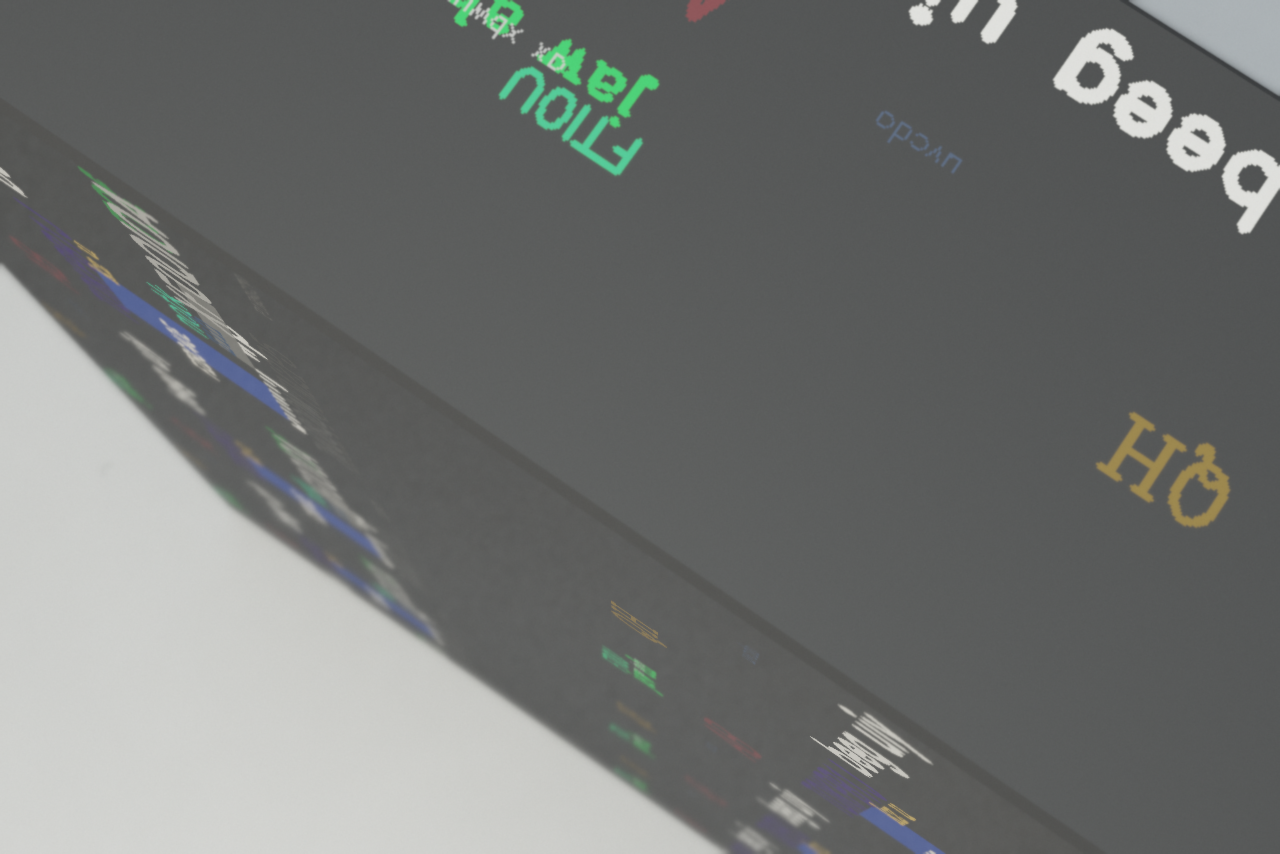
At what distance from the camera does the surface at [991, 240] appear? 17.2 centimeters
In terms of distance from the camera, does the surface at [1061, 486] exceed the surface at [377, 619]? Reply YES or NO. NO
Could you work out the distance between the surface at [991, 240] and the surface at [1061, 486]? 1.9 centimeters
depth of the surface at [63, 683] 45.5 centimeters
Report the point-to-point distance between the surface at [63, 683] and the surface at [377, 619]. 6.1 centimeters
